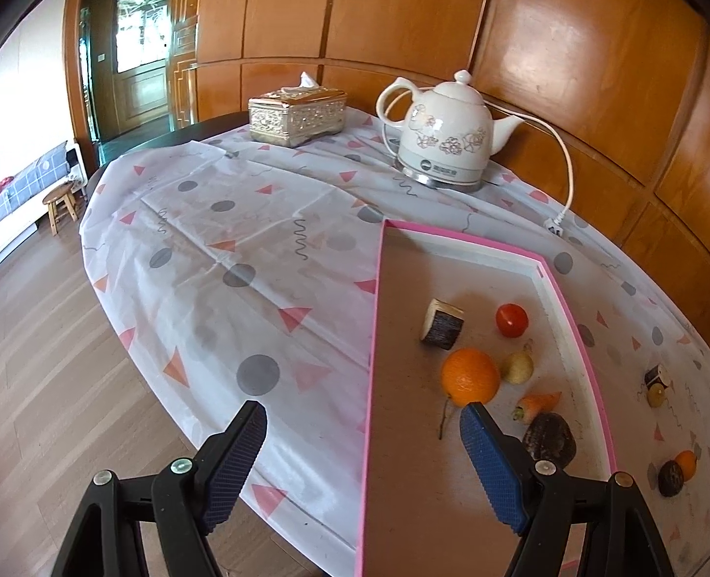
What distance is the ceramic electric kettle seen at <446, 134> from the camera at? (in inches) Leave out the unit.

15.3

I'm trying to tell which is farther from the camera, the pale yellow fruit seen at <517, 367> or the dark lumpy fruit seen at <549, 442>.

pale yellow fruit

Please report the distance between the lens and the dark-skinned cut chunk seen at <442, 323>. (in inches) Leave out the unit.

8.1

